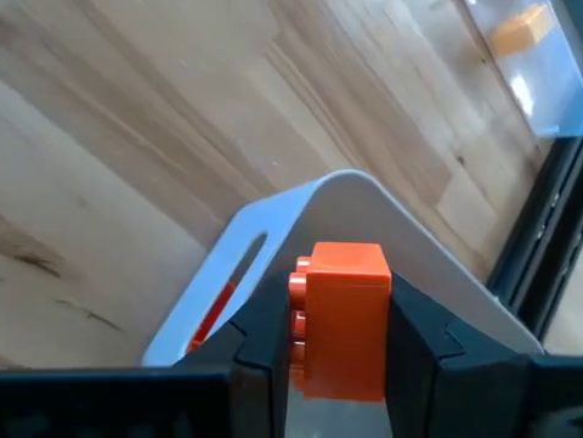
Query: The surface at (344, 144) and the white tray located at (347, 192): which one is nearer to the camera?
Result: That would be the white tray located at (347, 192).
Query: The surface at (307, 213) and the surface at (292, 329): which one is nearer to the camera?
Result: That would be the surface at (292, 329).
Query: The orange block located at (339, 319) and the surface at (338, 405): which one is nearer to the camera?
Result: That would be the orange block located at (339, 319).
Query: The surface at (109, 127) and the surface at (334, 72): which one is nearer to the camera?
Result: That would be the surface at (109, 127).
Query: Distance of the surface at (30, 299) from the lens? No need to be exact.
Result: Around 17cm.
